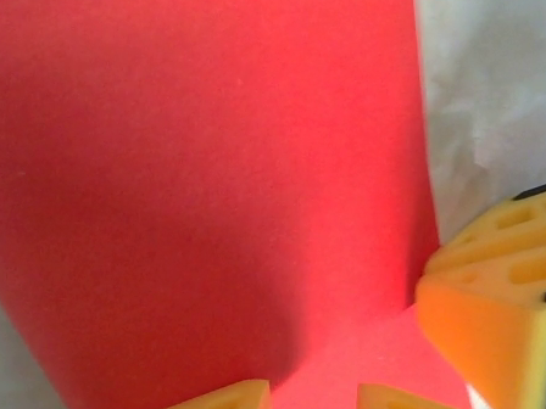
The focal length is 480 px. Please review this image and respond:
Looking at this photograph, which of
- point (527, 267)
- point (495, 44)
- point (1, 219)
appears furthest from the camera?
point (495, 44)

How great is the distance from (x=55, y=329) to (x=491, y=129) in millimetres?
116

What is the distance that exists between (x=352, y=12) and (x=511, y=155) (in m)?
0.074

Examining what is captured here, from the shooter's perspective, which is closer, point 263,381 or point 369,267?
point 263,381

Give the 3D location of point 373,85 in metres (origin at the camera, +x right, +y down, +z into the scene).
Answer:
(0.022, -0.025, 0.102)

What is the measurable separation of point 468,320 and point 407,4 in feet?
0.227

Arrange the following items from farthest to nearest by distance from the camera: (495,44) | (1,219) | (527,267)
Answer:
(495,44), (527,267), (1,219)

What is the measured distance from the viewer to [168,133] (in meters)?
0.079

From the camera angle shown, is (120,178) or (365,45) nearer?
(120,178)

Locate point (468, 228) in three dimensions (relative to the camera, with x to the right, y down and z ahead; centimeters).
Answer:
(5.4, 0.7, 12.8)

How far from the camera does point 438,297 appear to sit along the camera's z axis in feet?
0.353

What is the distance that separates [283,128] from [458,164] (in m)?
0.058

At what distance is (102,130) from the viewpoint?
0.242 feet

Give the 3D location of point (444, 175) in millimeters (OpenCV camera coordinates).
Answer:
(45, -7, 123)

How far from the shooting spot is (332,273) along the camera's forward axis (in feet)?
0.348

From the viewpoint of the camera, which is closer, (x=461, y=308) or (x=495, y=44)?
(x=461, y=308)

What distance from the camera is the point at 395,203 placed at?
0.113 metres

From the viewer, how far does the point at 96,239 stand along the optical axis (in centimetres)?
7.6

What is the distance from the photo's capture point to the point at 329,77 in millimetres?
96

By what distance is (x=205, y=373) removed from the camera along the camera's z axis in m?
0.092

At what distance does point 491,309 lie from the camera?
0.088 metres

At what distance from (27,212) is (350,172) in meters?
0.062
